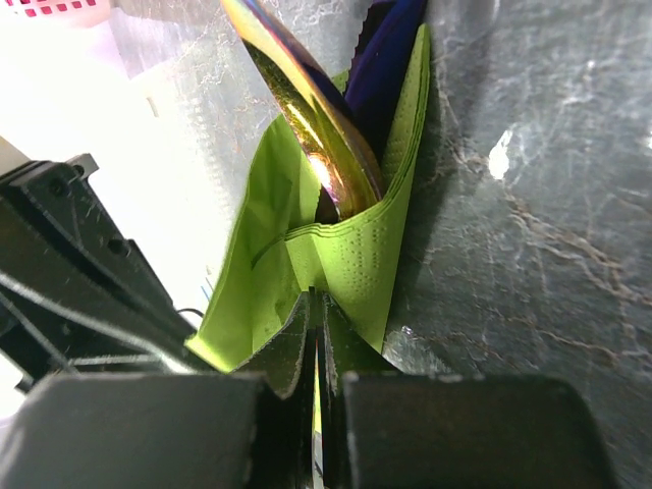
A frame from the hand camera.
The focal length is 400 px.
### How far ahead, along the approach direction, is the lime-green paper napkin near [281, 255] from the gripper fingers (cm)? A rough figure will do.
1 cm

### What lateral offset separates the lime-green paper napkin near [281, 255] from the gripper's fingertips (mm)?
Left: 13 mm

